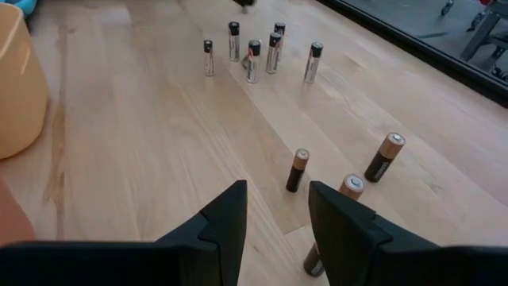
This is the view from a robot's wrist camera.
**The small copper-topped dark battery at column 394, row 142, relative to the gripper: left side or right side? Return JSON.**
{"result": "right"}

